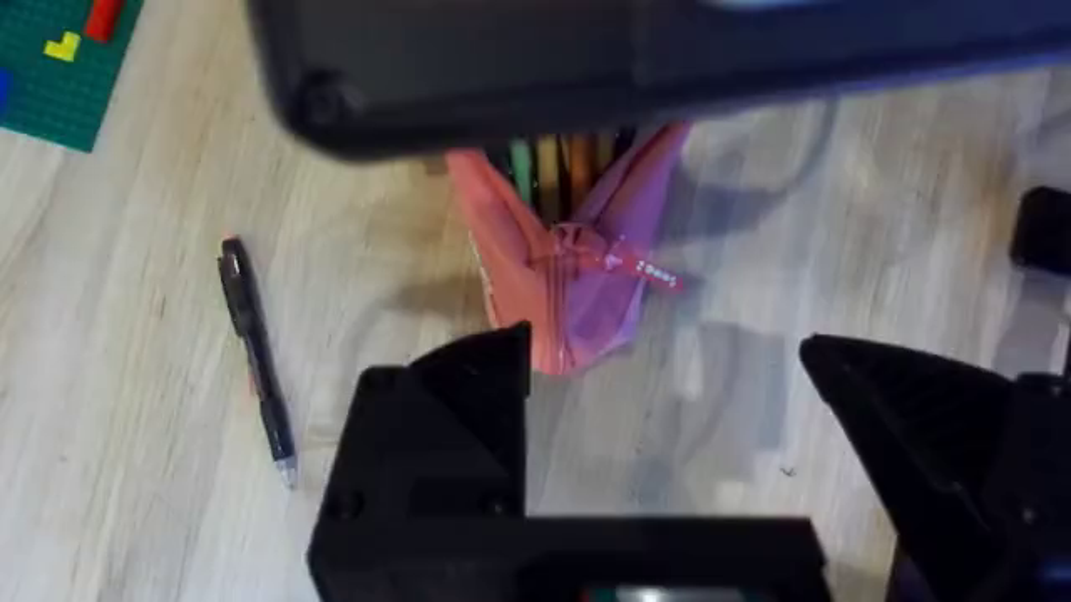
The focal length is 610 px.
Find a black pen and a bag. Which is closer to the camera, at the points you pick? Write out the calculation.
Black pen: at (236, 268), depth ≈ 34.3 cm
Bag: at (566, 273), depth ≈ 25.8 cm
Compare the depths: 25.8 < 34.3
Closer: bag
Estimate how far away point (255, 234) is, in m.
0.352
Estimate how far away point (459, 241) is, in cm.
35.1
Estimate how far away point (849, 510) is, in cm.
33.6
